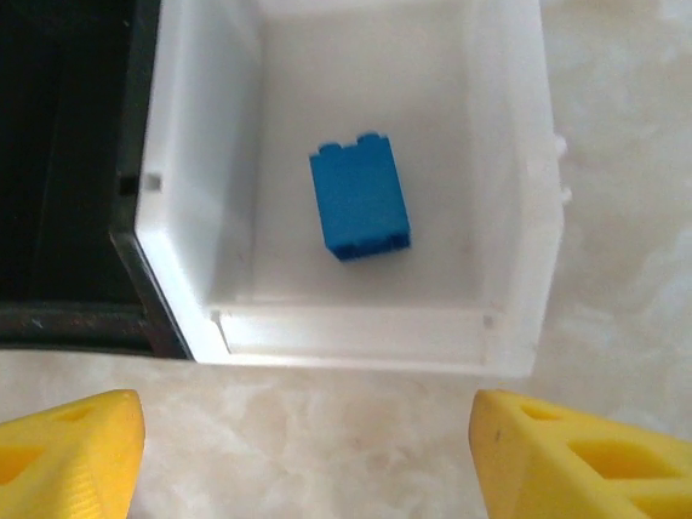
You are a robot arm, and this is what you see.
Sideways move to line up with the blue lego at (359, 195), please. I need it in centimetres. Right 2.0 centimetres
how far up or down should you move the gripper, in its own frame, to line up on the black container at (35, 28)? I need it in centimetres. Up 6.2 centimetres
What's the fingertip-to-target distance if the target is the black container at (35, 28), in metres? 0.262 metres
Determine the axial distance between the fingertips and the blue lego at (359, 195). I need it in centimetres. 9.8 centimetres
